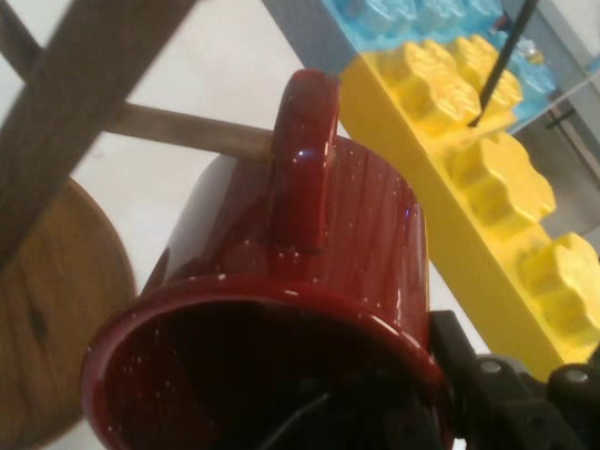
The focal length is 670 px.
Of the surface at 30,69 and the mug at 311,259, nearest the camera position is the mug at 311,259.
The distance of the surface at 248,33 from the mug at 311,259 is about 405 mm.
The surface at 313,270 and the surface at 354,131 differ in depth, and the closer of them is the surface at 313,270.
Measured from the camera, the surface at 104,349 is 145 mm away.
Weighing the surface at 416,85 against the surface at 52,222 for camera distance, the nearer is the surface at 52,222.
